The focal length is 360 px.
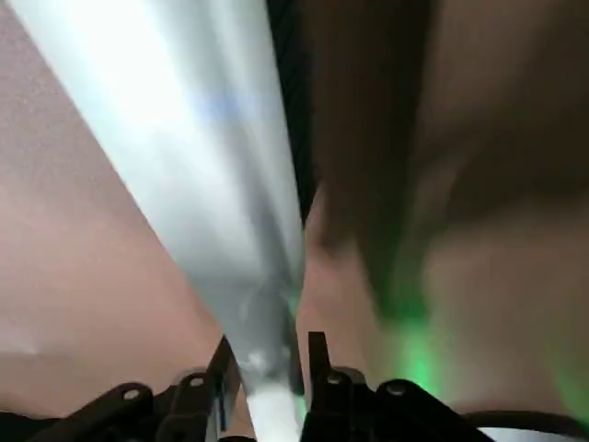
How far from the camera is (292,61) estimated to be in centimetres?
10.9

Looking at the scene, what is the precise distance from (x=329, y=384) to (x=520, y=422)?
0.343 meters

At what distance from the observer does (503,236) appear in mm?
155

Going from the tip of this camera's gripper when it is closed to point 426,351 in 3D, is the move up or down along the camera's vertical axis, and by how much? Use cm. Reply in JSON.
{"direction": "down", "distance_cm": 3.5}

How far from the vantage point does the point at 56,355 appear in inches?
13.21

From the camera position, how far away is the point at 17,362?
363 millimetres

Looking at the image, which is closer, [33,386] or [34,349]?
[34,349]

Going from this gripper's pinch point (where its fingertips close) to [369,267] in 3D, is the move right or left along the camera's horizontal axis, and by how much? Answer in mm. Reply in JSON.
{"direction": "right", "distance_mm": 46}

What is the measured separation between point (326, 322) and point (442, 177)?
0.131 metres

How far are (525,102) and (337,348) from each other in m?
0.200

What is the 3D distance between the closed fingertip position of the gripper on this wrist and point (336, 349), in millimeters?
117

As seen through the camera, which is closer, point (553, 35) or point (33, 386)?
point (553, 35)

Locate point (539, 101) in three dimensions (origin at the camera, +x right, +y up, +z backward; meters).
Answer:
(0.076, 0.038, -0.110)

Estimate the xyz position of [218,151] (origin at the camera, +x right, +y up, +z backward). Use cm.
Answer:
(-1.5, 1.4, -6.8)

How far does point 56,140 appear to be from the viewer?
14.2 centimetres

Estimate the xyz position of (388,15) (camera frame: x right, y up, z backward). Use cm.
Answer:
(2.6, 5.7, -9.7)

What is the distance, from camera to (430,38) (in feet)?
0.328

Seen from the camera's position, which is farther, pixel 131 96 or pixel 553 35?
pixel 553 35

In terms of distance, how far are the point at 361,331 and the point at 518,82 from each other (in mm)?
174

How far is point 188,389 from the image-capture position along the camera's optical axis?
0.105m

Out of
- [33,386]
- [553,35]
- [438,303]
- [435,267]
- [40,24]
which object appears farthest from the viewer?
[33,386]

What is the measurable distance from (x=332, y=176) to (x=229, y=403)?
3.67 inches

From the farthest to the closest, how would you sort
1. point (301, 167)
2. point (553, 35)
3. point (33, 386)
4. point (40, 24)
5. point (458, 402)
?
point (33, 386) > point (458, 402) > point (301, 167) > point (553, 35) > point (40, 24)

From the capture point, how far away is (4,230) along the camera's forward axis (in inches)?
7.55

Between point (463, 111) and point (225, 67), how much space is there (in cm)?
8.7

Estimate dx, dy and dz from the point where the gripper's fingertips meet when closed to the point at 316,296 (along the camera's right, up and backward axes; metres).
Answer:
(0.020, 0.011, -0.053)

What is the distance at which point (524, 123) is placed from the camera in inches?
4.56
